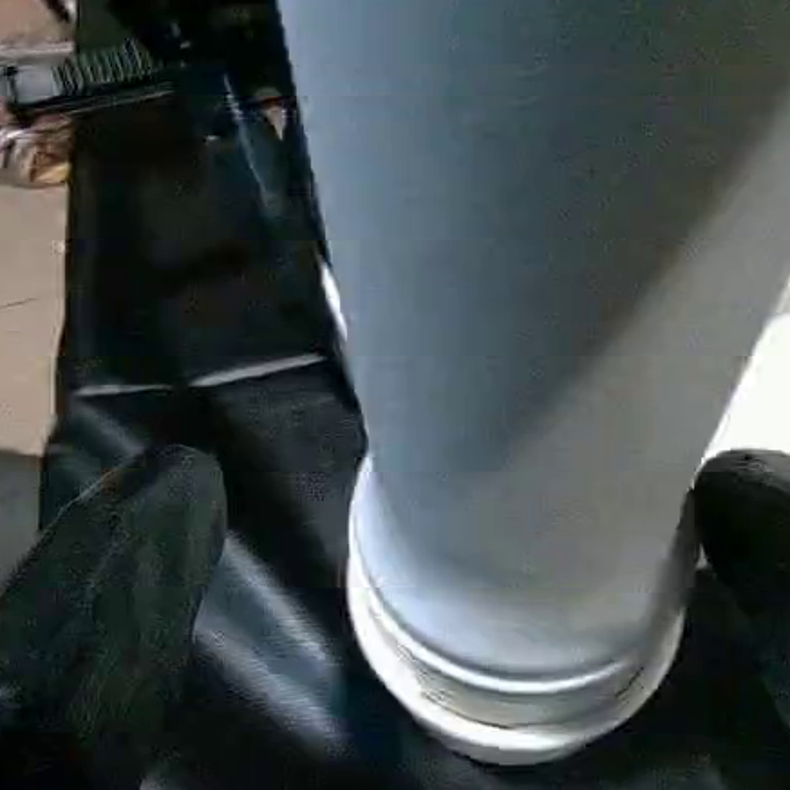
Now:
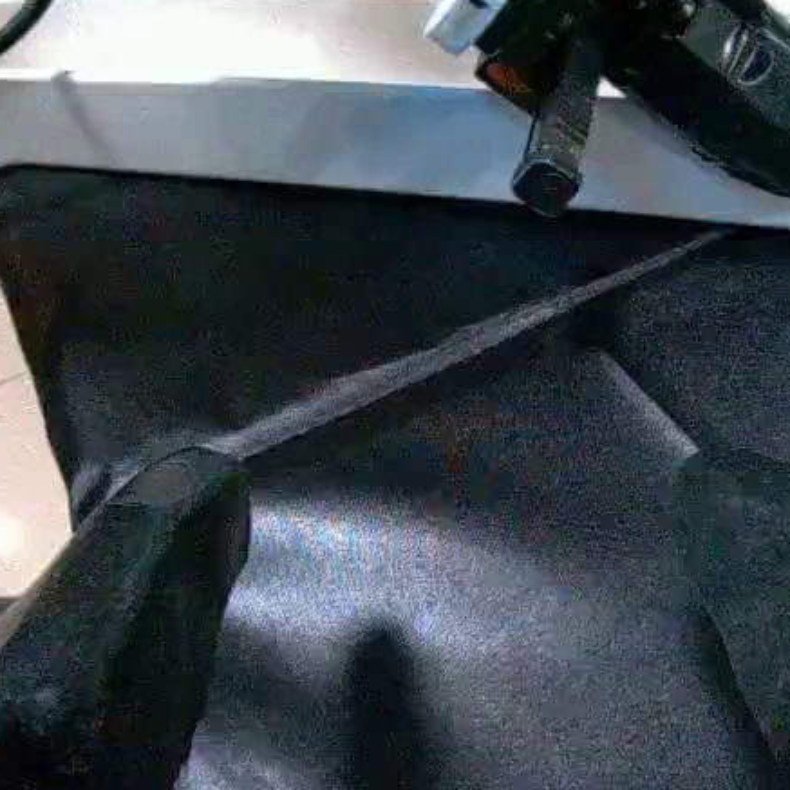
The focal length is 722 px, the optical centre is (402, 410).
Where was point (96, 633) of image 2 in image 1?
on the gripper
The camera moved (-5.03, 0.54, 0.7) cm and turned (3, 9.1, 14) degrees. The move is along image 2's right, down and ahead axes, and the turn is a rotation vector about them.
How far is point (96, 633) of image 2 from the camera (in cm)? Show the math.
Same point in image 1: it moves with the camera, so can't triangulate
Estimated depth ≈ 6.1 cm
